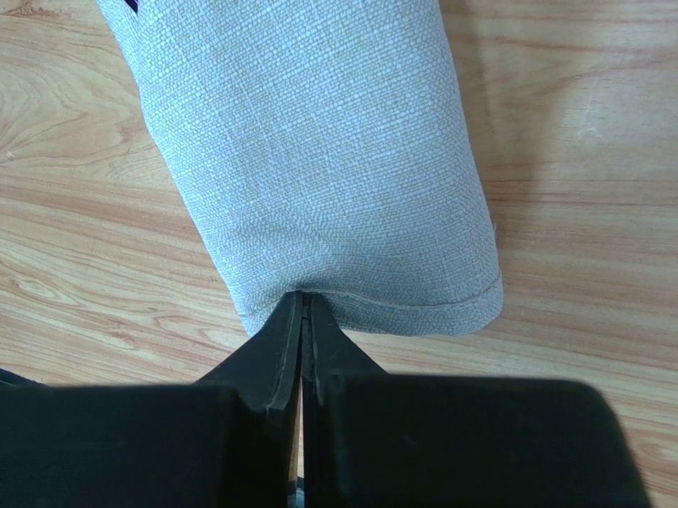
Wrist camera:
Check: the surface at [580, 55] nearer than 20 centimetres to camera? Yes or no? yes
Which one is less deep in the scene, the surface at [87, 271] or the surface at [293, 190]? surface at [293, 190]
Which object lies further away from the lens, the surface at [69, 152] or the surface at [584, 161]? surface at [69, 152]
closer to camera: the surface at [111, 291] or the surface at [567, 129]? surface at [567, 129]
